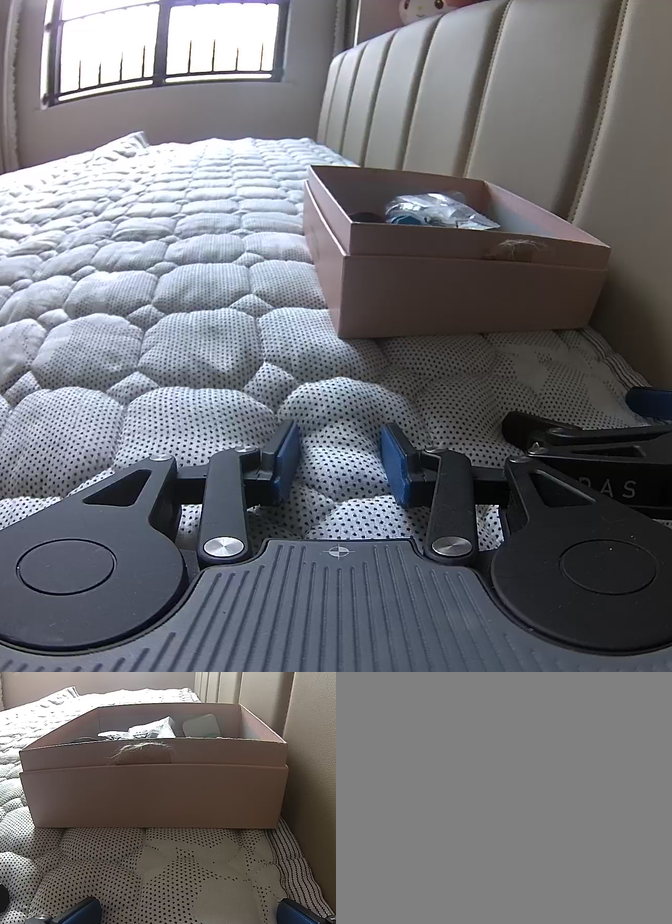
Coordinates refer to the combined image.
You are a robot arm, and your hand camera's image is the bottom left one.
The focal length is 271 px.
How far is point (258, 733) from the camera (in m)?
0.232
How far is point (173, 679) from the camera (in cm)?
185.0
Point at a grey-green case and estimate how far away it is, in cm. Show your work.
Pixel: (200, 724)
Edges: (181, 725), (218, 725)
Size in the image = 218 − 181 = 37 px
Actual size ≈ 4.7 cm
Distance from the camera = focal length × actual size / size in the image = 271 × 4.7 / 37 = 34.4 cm
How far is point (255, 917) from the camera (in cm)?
13.9
